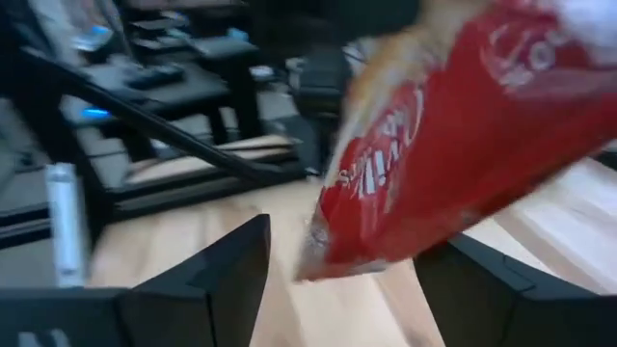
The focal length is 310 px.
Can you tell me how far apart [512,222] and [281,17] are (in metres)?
0.37

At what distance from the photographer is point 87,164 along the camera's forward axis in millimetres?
396

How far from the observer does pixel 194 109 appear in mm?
717

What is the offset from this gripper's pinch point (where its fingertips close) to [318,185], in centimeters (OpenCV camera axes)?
(-0.3, -0.3, 36.7)

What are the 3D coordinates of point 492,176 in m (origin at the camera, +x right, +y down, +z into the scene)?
(0.034, 0.000, 0.059)

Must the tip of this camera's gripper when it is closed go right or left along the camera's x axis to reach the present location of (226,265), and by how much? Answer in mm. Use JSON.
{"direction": "left", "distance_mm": 30}

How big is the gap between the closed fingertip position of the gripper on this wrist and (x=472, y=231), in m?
0.32

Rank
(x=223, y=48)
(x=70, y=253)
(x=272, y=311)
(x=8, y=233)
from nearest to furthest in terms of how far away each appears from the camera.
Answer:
(x=272, y=311)
(x=70, y=253)
(x=8, y=233)
(x=223, y=48)

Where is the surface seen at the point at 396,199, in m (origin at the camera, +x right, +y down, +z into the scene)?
(0.018, 0.005, 0.069)

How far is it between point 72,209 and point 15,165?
269.7 centimetres

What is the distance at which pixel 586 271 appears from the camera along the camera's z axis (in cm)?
31.4

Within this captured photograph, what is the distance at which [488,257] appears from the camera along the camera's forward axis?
73 millimetres

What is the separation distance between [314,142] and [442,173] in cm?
45.6

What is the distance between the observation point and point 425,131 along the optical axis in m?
0.06

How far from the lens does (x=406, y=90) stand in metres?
0.07

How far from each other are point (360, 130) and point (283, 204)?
376 mm

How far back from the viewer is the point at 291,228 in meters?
0.40

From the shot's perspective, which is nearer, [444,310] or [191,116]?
[444,310]

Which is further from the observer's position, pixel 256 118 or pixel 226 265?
pixel 256 118

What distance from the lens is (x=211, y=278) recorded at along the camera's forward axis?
0.06 m

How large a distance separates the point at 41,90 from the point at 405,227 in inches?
16.88

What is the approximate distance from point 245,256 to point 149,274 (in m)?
0.34

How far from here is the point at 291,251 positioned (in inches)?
14.66

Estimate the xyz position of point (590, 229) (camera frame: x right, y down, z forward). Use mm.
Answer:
(320, 63, 358)

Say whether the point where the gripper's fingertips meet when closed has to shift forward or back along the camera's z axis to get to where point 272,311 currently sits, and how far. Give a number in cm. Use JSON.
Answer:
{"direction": "forward", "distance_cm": 19.9}

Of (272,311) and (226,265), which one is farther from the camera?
(272,311)

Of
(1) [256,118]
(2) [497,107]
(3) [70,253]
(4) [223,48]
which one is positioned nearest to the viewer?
(2) [497,107]
